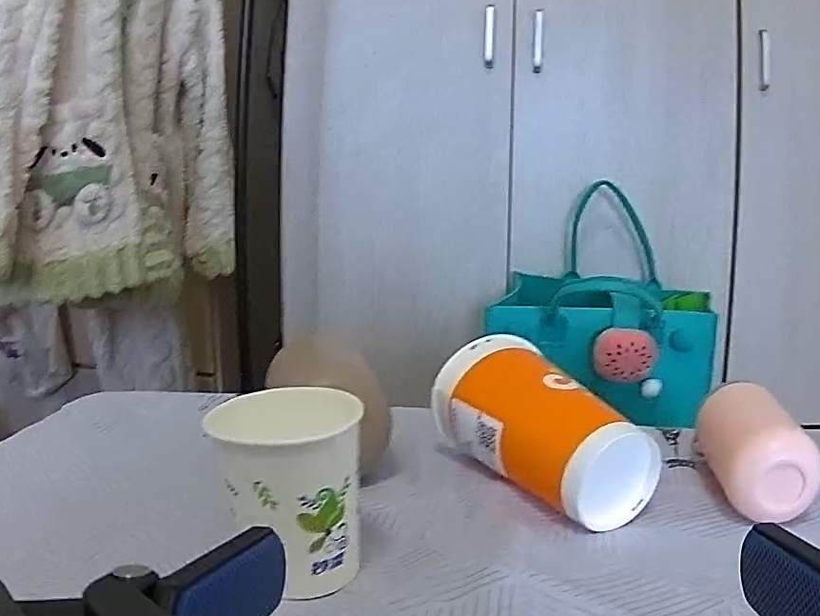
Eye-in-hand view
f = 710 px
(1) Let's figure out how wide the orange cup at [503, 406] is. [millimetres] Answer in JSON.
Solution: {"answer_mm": 67}
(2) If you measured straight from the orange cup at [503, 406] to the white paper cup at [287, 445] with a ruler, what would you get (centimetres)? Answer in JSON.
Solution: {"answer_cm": 16.6}
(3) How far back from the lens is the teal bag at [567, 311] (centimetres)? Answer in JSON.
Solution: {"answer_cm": 86.7}
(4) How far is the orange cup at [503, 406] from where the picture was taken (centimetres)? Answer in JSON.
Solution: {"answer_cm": 40.9}
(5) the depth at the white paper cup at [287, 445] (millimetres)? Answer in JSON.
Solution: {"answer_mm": 264}
